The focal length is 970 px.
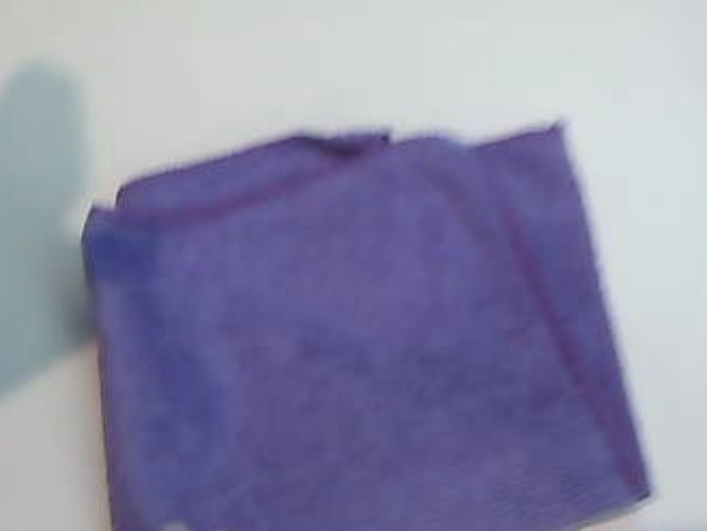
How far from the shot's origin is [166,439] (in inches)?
12.93

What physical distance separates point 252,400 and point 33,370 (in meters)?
0.10

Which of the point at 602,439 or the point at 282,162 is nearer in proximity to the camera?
the point at 602,439

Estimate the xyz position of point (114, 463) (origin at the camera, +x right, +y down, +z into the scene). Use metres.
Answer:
(-0.079, 0.065, 0.326)

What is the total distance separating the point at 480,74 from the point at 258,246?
11.1cm

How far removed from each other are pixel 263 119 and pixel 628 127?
14.3 cm

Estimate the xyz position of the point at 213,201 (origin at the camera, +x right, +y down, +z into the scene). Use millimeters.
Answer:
(-53, -24, 370)

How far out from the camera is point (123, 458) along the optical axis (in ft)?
1.06

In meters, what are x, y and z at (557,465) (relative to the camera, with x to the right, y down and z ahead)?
(0.061, 0.059, 0.304)

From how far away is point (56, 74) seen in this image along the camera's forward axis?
0.43 meters

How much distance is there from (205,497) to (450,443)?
0.08 m

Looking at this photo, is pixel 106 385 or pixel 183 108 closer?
pixel 106 385

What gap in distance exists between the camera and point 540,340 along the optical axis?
1.081 ft

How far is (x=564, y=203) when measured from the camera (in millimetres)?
352

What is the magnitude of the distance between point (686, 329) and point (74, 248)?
0.770ft

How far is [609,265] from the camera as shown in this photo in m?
0.35

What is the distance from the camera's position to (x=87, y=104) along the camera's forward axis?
0.42m

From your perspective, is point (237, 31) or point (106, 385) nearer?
point (106, 385)

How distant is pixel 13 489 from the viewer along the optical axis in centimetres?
36.6

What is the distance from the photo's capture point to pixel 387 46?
0.40 m

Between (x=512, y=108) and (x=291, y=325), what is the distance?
0.390 ft
